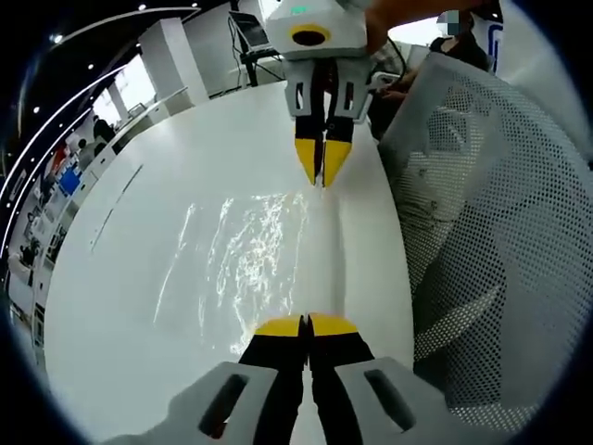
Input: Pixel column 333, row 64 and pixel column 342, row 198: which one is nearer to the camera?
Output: pixel column 333, row 64
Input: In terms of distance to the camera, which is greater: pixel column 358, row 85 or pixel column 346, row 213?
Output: pixel column 346, row 213
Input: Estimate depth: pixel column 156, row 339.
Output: about 14.4 cm
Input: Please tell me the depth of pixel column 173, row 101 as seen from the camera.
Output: about 256.1 cm
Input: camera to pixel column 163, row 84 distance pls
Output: about 265.5 cm
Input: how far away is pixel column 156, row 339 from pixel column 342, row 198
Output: about 27.0 cm
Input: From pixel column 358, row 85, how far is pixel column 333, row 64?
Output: about 3.7 cm
